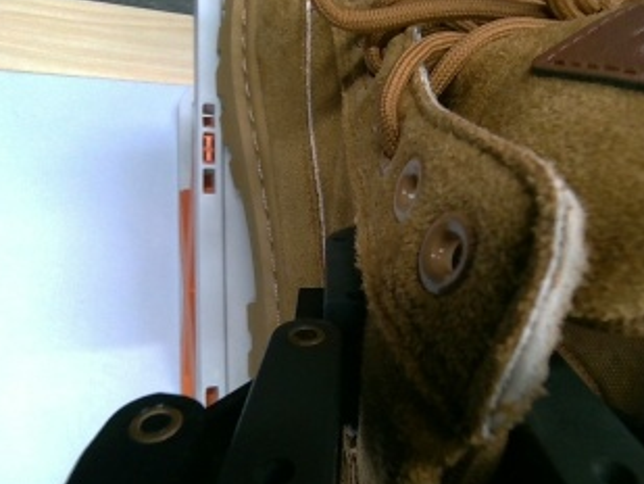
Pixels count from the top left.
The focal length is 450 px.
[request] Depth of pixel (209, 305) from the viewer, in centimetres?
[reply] 17.3 centimetres
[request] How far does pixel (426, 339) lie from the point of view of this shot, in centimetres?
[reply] 6.4 centimetres
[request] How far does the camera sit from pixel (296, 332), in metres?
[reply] 0.080 metres
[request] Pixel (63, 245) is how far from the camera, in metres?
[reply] 0.314 metres
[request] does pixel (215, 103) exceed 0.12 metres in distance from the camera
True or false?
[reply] true
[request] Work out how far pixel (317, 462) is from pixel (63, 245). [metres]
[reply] 0.315 metres
